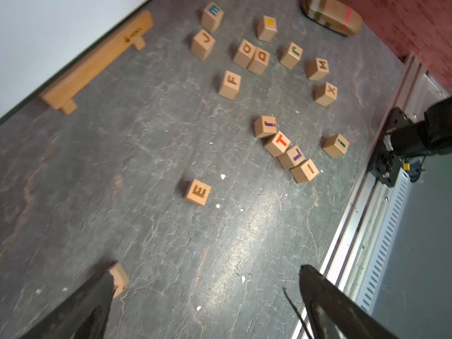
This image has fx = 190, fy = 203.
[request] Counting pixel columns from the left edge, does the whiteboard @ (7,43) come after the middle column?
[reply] no
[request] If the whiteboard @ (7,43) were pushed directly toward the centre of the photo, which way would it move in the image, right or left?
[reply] right
